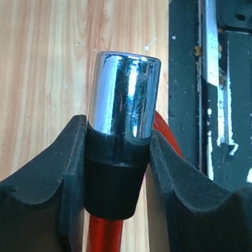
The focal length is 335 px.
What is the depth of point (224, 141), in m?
0.275
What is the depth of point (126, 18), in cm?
29.3
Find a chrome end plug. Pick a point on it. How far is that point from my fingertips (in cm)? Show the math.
Where the fingertips would meet: pixel (122, 133), depth: about 14.9 cm
Chrome end plug: pixel (123, 92), depth: about 11.4 cm
Forward = object depth - fingertip depth = 11.4 - 14.9 = -3.5 cm
Right of the fingertips: about 0.1 cm
Down from the fingertips: about -1.8 cm
Total distance = sqrt(forward^2 + right^2 + down^2) = sqrt((-3.5)^2 + 0.1^2 + (-1.8)^2) = 3.9 cm
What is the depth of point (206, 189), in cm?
8.0
